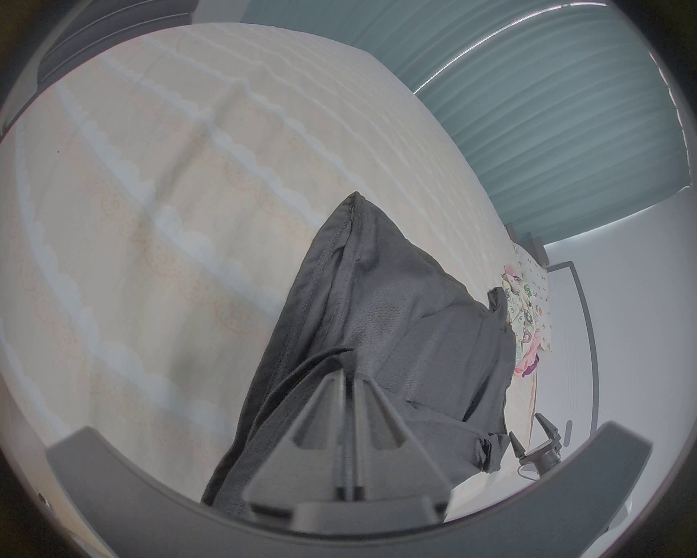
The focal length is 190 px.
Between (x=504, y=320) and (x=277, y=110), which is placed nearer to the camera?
(x=277, y=110)

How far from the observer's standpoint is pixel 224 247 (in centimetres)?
10.2

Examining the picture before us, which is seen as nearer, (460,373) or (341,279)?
(341,279)

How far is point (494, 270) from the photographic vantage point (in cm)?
48.5

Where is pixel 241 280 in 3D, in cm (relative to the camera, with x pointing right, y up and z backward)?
(-6.4, 0.0, -10.5)

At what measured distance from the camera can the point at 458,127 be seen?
969 mm

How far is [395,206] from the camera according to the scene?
8.78 inches

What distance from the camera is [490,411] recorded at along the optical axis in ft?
0.882

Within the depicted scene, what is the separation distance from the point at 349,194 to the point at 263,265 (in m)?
0.113

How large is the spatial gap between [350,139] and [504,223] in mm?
1875

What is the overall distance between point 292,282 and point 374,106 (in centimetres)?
40.1

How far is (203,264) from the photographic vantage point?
93mm

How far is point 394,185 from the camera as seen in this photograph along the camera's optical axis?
23.7 centimetres

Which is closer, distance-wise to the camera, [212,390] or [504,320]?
[212,390]

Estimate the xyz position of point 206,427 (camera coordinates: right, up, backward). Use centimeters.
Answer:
(-7.7, -8.1, -7.1)

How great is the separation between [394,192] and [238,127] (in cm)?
19.1

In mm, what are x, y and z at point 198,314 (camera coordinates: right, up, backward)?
(-82, -19, -86)

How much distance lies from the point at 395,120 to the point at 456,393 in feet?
1.710

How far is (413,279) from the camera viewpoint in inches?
7.16

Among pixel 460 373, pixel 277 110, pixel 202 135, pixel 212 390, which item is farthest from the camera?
pixel 460 373

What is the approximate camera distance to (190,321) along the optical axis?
83 millimetres

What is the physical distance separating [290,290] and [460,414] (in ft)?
0.882

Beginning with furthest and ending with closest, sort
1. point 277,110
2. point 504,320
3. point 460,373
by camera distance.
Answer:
point 504,320
point 460,373
point 277,110
